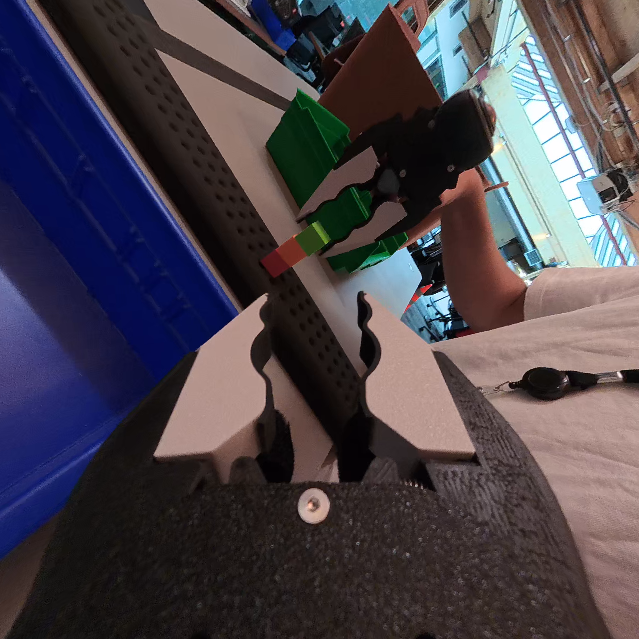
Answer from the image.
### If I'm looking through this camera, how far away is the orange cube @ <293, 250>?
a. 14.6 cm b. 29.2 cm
b.

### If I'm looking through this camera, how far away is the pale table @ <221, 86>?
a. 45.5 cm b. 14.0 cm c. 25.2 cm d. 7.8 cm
a.

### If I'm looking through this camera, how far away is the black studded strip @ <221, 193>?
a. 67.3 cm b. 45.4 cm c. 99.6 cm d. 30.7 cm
d.

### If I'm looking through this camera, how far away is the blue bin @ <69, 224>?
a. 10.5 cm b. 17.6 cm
b.

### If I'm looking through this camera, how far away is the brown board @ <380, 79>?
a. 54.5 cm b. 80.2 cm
a.

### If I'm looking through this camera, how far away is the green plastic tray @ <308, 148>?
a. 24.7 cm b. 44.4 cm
b.

